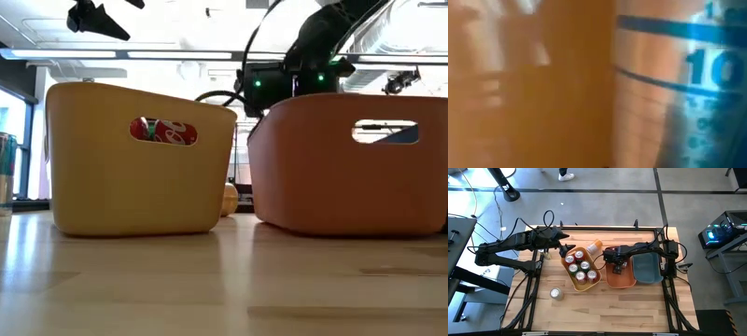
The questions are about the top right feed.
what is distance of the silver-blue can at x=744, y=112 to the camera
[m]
0.058 m.
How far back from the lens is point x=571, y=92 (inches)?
4.1 in.
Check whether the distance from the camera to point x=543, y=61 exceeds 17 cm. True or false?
False.
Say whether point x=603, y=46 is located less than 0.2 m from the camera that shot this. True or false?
True.
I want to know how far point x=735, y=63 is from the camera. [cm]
5.8 cm.
